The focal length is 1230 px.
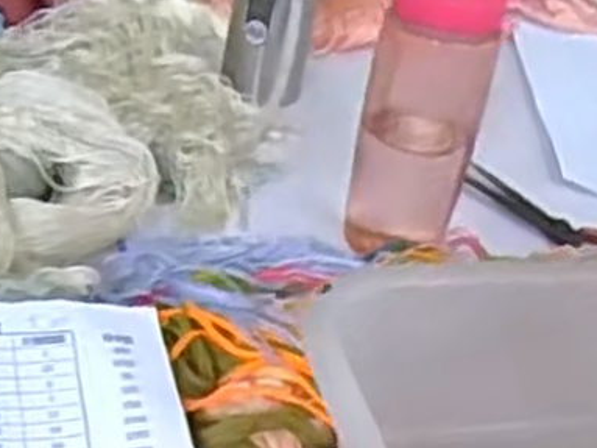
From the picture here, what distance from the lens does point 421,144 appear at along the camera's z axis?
742 millimetres

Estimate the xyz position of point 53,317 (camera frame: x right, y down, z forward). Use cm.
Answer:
(-10.7, 4.1, 52.7)

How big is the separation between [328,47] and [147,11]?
156 millimetres

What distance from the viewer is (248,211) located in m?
0.794

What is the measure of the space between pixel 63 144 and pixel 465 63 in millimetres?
235

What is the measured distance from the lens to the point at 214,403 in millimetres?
539

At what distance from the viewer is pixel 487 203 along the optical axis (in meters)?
0.841

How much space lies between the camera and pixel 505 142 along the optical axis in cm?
94.1

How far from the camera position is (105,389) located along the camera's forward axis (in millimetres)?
507

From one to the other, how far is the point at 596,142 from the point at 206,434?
1.739 ft

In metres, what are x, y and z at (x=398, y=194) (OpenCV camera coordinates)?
(0.059, -0.018, 0.757)

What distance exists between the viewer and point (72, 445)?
491 mm

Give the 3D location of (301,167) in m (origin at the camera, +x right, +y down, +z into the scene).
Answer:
(0.002, -0.038, 0.849)

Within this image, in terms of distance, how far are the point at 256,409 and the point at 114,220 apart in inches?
7.90

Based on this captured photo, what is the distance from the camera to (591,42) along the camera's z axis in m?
1.105

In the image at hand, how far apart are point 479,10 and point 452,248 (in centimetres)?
16.3

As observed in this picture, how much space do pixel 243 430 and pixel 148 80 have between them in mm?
385

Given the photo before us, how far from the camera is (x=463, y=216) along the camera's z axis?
2.751ft
